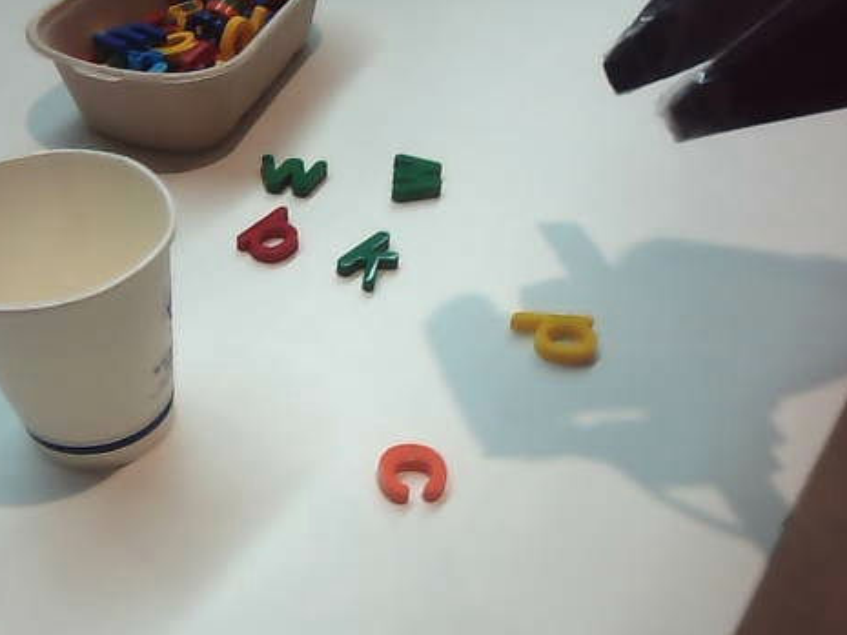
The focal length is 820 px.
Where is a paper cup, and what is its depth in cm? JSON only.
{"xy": [42, 251], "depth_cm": 27.8}
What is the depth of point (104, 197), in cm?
26.8
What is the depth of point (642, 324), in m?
0.338
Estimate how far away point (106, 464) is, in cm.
28.6
